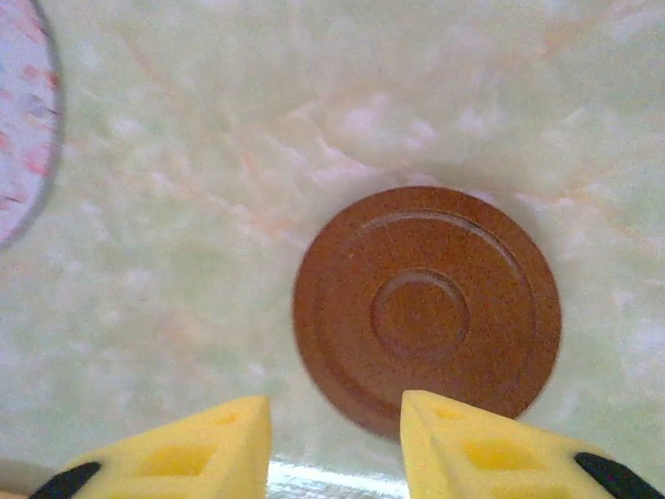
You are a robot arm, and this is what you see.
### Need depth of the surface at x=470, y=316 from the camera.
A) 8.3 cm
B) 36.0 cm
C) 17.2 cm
C) 17.2 cm

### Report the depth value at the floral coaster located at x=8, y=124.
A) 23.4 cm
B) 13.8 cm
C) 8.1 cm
A) 23.4 cm

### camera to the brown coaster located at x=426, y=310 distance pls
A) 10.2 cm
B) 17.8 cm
B) 17.8 cm

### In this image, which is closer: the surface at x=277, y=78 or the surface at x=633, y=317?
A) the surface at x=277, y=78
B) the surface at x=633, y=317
B) the surface at x=633, y=317

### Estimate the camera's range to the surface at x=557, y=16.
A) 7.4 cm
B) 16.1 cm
B) 16.1 cm

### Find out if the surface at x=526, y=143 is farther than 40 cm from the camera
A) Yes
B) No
B) No

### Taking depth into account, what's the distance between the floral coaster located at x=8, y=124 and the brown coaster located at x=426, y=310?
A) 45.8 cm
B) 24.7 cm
B) 24.7 cm

